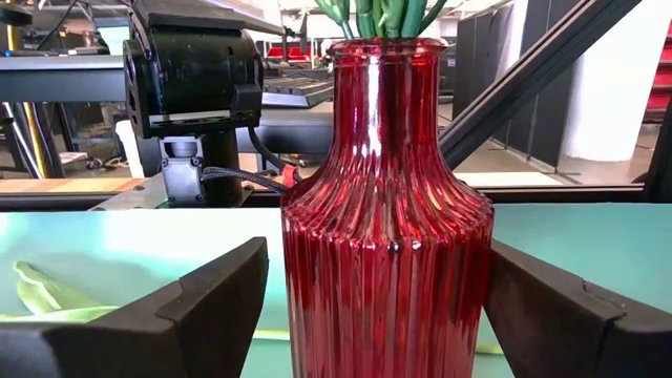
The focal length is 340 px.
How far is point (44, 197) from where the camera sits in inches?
12.08

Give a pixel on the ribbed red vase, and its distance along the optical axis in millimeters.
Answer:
(383, 242), 76 millimeters

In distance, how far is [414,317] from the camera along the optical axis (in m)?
0.082

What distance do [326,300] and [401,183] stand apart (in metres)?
0.035

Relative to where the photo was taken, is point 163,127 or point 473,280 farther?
point 163,127

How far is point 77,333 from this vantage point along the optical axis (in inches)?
1.50

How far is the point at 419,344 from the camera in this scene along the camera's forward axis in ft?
0.277

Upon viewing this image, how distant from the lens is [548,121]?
333.2cm

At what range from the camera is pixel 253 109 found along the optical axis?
0.250 m

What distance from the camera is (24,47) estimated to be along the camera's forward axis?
0.678 metres

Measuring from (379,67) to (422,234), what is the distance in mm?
39

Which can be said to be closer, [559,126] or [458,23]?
[559,126]

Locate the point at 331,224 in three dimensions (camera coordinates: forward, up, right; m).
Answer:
(0.080, -0.008, -0.002)

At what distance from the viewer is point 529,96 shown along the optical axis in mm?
227

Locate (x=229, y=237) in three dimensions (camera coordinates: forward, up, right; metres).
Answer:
(0.203, -0.027, -0.065)

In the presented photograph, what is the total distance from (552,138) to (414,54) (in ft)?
12.711

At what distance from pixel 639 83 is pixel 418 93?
409.7 centimetres

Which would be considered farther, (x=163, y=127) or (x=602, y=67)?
(x=602, y=67)
